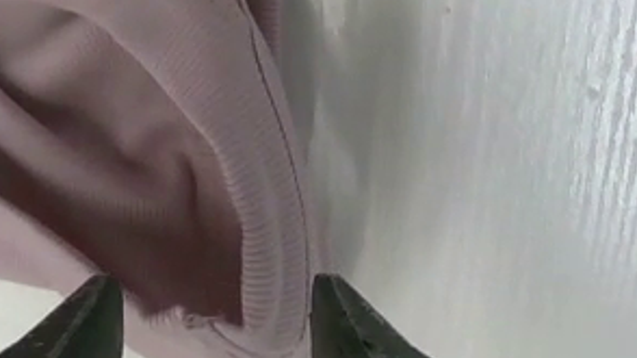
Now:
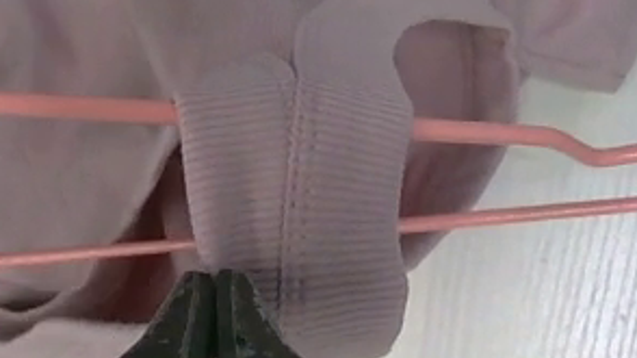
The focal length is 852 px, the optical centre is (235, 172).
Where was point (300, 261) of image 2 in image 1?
moved
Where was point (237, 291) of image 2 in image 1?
on the gripper
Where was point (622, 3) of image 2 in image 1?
out of view
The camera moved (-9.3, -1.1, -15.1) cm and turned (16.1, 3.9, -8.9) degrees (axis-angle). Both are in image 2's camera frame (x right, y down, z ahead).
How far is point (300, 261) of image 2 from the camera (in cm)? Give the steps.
In image 1: it moved, so can't triangulate
Depth ~ 15.9 cm
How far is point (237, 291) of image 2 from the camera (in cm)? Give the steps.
In image 1: it moves with the camera, so can't triangulate
Depth ~ 13.1 cm
